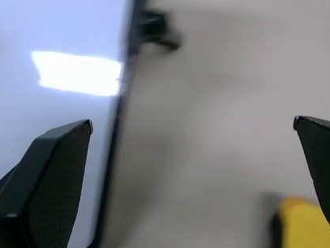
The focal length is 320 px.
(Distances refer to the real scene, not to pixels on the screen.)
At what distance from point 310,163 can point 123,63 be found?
0.10 meters

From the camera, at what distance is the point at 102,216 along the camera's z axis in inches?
6.14

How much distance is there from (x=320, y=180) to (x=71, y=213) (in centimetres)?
7.1

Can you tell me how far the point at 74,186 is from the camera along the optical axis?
0.293 ft

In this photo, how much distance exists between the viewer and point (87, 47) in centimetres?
16.2

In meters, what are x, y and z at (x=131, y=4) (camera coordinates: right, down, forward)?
(-0.017, -0.062, 0.158)

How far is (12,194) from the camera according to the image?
63mm

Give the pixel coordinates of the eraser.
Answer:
(313,245)

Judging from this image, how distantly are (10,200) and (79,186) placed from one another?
3.4 cm

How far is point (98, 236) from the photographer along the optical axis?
15.5cm

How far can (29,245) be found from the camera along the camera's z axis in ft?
0.21

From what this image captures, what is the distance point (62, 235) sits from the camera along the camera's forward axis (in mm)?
80

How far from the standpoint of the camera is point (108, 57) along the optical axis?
160mm

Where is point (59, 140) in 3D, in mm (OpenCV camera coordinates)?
(-26, 4, 78)

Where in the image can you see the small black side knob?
(155, 27)
